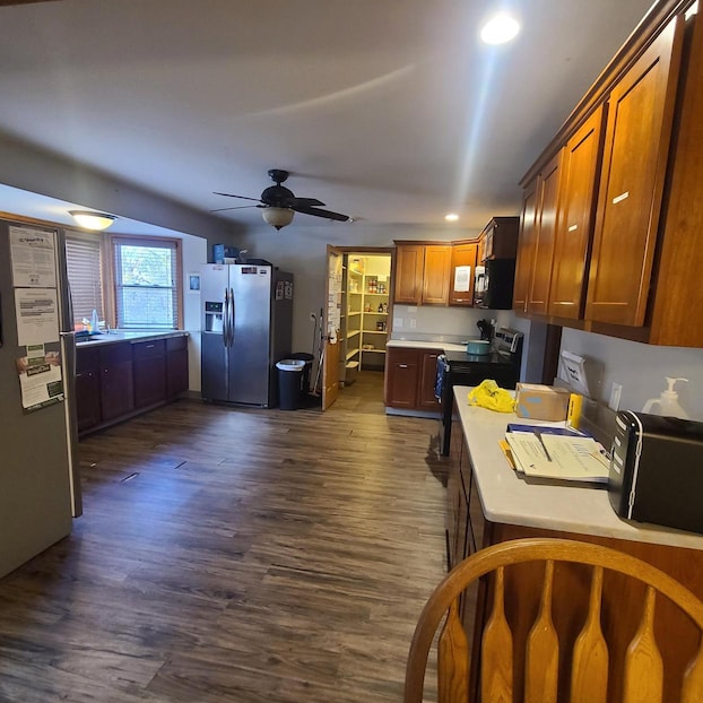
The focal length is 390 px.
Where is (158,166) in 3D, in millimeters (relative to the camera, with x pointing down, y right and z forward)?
(-1484, -1547, 3163)

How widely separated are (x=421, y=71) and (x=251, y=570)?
8.38ft

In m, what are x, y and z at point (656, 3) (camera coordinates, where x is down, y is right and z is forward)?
(-0.87, 0.77, 0.99)

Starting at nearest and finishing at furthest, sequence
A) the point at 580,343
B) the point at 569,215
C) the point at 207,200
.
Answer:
the point at 569,215 → the point at 580,343 → the point at 207,200

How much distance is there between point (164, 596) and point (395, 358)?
3.45m

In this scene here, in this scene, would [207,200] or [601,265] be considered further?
[207,200]

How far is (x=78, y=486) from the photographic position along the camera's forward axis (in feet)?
7.98

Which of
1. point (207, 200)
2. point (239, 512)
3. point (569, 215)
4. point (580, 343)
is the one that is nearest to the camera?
point (569, 215)

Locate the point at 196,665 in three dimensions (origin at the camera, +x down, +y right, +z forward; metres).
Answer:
(1.23, -0.61, 1.54)

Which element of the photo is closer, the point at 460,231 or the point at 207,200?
the point at 207,200

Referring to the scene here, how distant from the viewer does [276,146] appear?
8.62 ft

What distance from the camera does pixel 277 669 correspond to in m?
1.53

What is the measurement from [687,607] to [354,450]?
10.5 ft

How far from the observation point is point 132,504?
266 cm

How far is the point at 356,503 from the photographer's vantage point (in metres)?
2.78

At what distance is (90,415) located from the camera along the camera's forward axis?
12.4 feet

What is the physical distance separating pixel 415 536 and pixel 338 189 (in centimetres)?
293

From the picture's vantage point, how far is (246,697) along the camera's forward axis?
1423 mm

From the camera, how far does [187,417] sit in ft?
14.9

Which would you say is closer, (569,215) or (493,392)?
(569,215)

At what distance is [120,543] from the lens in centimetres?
226

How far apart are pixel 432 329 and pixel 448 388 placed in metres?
1.90

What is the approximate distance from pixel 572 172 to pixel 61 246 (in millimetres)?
2560
